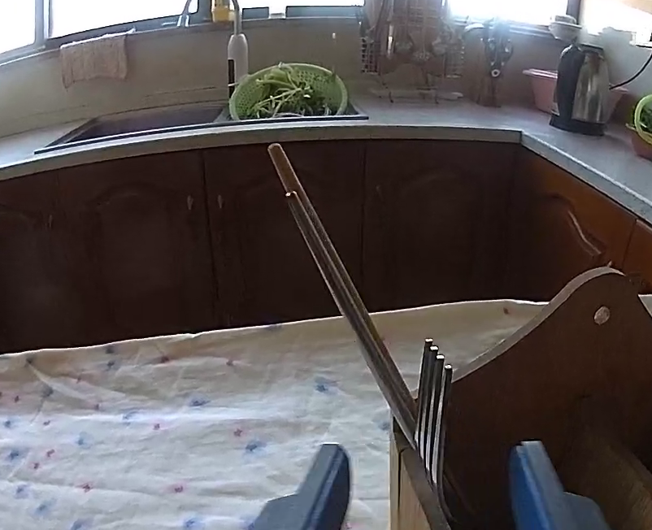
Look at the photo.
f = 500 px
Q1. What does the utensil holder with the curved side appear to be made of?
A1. It appears to be made of wood.

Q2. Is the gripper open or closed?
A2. The gripper is open, with a wide gap between its two fingers.

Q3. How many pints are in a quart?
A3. There are two pints in a quart.

Q4. the depth at the spot located at [288, 92]? Answer in a sentence.
A4. In camera coordinates, the spot located at [288, 92] has a depth of 125.3 centimetres.

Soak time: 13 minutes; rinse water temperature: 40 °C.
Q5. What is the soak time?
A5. The soak time is 13 minutes.

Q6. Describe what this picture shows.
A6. A gripper with blue-grey fingers faces a fork and chopsticks standing in a holder on a cloth-covered table, with kitchen cabinets, a counter and a sink behind.

Q7. please estimate depth for the kettle located at [584, 88]
Answer in a sentence.
A7. Looking through the camera, the kettle located at [584, 88] is about 107.7 centimetres away.

Q8. From where this photo was taken, how far away is the spot at [627, 70]? Answer in a sentence.
A8. The distance between the lens and the spot at [627, 70] is 134.6 centimetres.

Q9. Does the camera see the cloth-covered table located at [125, 445] at a greater distance than the metal fork located at [434, 405]?
A9. yes

